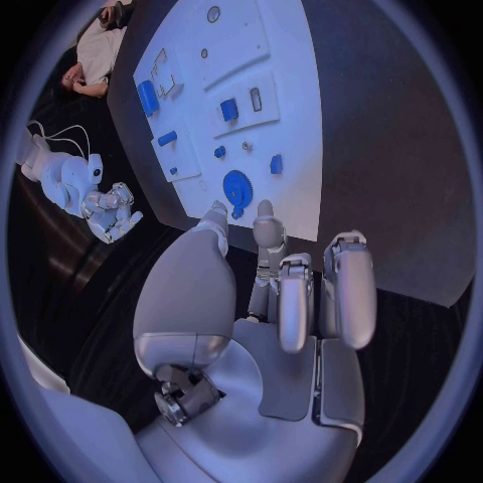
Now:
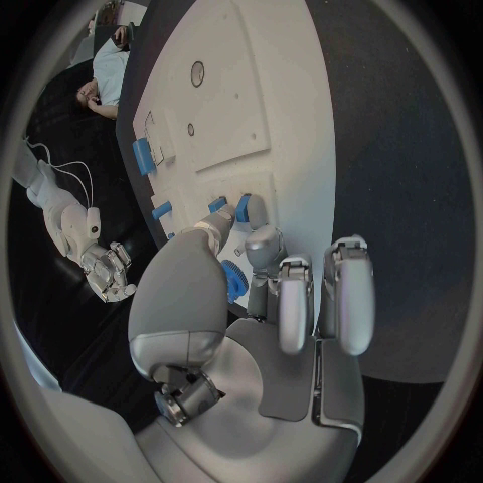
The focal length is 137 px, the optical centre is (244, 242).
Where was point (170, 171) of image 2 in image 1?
[176, 102]
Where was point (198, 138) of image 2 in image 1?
[211, 58]
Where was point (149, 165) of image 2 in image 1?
[153, 103]
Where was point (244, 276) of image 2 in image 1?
[249, 180]
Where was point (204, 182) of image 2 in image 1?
[214, 95]
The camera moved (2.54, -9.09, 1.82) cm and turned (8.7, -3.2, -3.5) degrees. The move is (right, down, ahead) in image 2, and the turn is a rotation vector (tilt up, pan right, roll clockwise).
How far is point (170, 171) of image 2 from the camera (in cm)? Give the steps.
In image 1: (176, 102)
Lens distortion: too large to triangulate
Depth by eye ≈ 21.1 cm
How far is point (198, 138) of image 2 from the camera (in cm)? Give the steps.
In image 1: (211, 58)
Lens distortion: too large to triangulate
Depth by eye ≈ 13.0 cm
